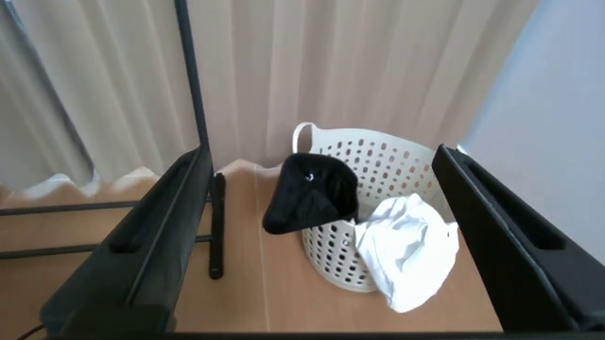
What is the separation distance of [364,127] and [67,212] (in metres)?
1.076

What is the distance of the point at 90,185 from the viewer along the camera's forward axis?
1091 mm

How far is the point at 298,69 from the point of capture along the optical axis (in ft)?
3.163

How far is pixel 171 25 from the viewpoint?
0.803 m

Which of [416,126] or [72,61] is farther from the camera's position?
[416,126]

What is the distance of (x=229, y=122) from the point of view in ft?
3.576

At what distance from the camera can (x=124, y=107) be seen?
0.951 meters

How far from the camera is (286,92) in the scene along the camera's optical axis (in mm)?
1002

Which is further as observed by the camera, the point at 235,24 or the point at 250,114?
the point at 250,114

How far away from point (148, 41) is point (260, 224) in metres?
0.643

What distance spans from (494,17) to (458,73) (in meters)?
0.187

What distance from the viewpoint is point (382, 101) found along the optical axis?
109.1 centimetres

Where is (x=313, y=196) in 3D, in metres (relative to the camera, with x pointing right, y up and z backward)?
(0.026, -0.053, -0.667)

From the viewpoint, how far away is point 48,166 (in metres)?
1.059

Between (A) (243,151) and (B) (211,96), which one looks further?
(A) (243,151)

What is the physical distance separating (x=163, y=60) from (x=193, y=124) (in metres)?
0.219

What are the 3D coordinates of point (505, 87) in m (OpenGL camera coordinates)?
(0.683, 0.287, -1.020)

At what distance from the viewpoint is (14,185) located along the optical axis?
102.1 centimetres

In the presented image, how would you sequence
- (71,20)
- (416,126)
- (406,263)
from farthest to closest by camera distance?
(416,126), (71,20), (406,263)

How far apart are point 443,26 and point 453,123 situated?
0.403m

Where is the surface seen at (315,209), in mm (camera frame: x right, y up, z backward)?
(29, -77, -645)

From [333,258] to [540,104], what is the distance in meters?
0.765

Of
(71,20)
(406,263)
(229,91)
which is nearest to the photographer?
(406,263)
